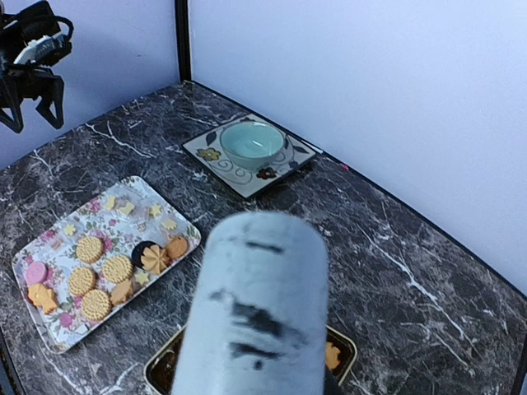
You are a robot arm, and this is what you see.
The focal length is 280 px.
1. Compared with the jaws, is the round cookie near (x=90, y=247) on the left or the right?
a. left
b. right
a
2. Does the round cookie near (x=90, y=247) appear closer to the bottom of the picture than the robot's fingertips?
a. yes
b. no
b
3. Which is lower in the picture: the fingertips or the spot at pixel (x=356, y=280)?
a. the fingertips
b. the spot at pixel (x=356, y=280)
a
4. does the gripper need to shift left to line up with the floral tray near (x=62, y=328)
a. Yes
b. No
a
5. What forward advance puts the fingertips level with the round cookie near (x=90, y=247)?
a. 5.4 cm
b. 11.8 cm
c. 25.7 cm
c
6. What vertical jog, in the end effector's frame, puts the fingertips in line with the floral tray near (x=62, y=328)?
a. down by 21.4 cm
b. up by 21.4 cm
a
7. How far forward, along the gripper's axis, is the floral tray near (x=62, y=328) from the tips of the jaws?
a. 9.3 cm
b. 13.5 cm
b
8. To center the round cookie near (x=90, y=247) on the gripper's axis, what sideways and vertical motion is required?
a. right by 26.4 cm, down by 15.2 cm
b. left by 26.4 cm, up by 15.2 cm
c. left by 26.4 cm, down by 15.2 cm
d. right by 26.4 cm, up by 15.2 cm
c
